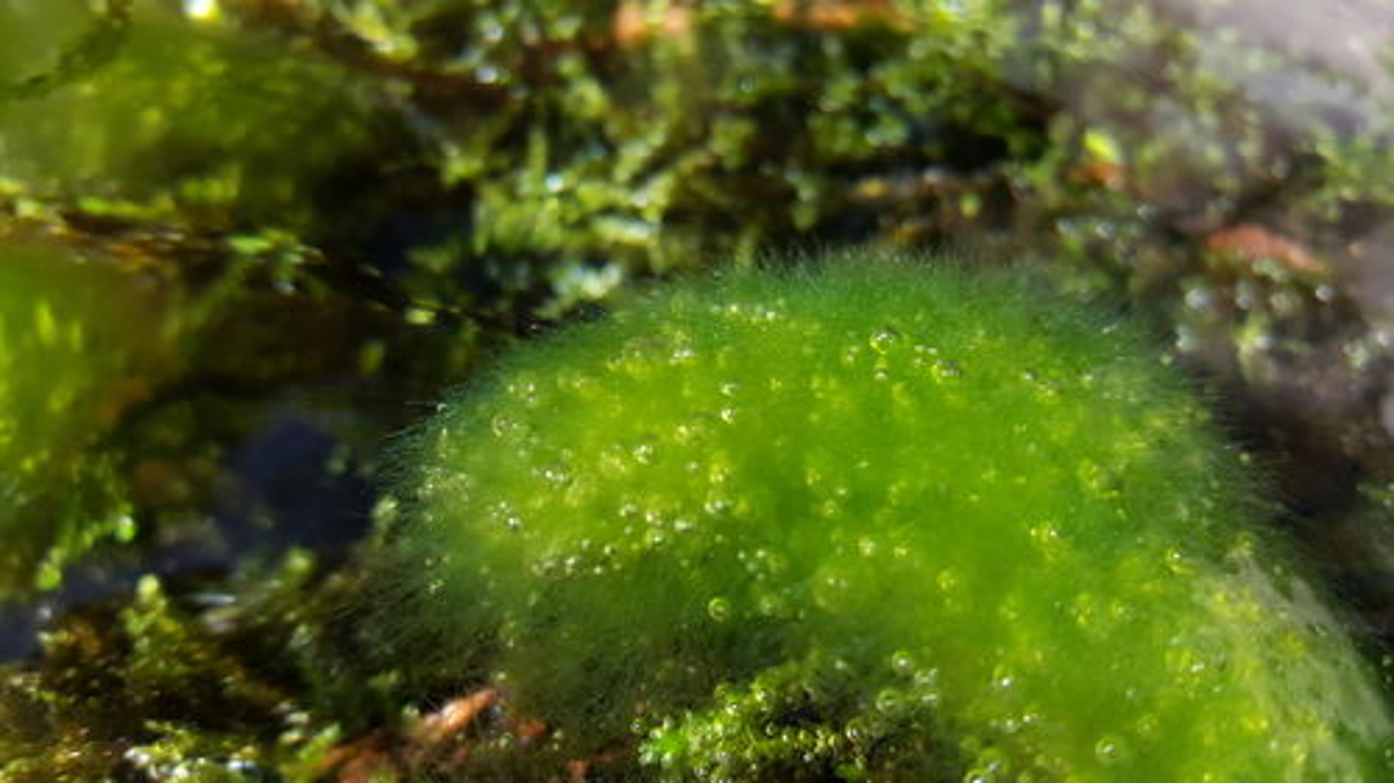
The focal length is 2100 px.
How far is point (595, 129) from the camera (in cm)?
14.8
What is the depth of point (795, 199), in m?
0.144
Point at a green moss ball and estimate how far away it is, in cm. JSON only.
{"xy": [876, 547], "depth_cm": 11.1}
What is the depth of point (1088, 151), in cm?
14.5
